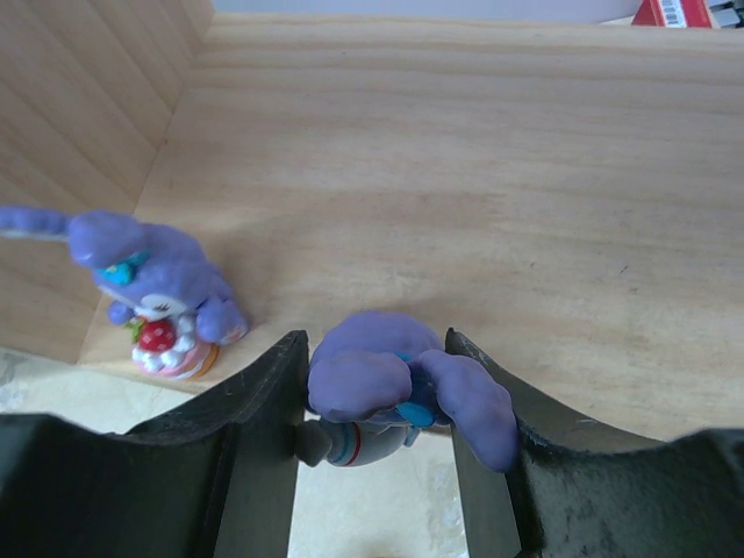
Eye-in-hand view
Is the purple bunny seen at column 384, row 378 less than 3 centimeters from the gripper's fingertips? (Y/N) N
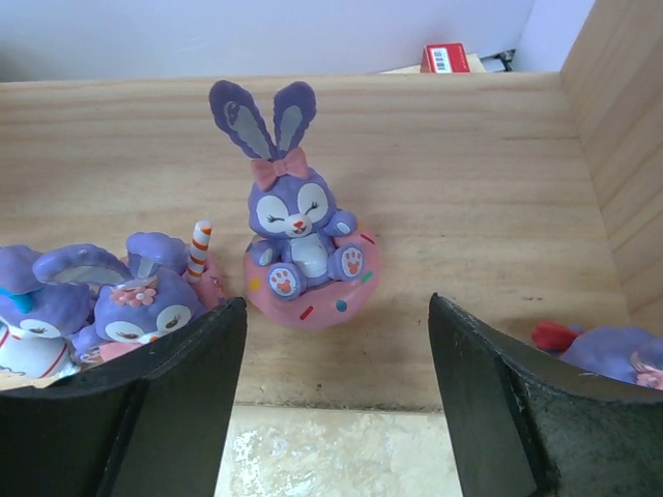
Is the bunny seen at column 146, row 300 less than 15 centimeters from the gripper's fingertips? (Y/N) Y
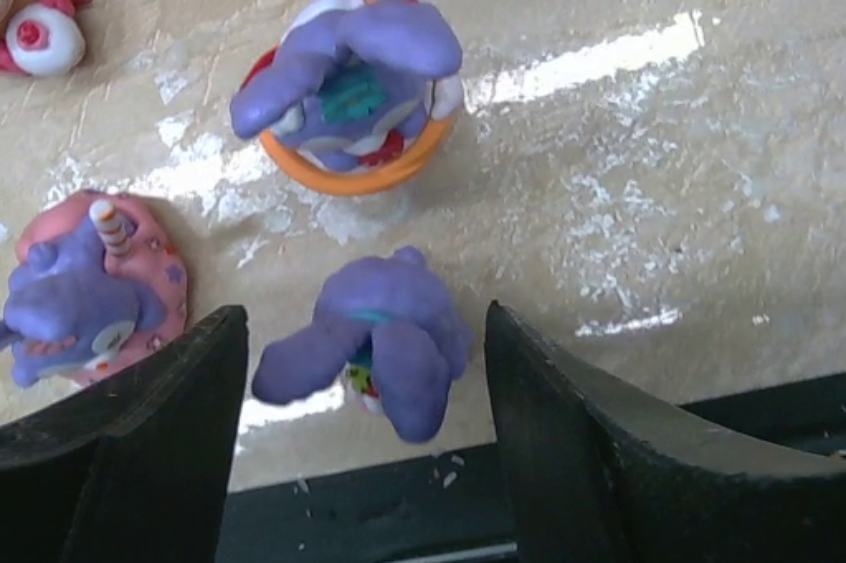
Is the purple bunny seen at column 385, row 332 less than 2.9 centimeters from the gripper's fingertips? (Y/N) Y
